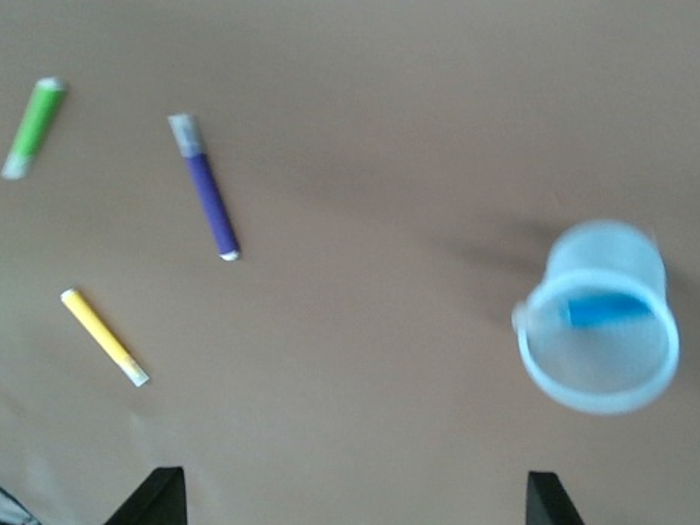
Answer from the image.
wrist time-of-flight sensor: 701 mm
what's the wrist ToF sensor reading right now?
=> The wrist time-of-flight sensor reads 701 mm.
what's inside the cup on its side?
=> a bright blue object
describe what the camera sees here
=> A blurry view of a plain brownish-grey surface with green, purple and yellow markers on the left, a light blue cup tipped over on the right with something blue in it, and black gripper fingers at the bottom edge.
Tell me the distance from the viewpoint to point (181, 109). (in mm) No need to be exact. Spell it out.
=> five hundred twelve millimetres
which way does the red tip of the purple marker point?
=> no red tip, its ends are whitish
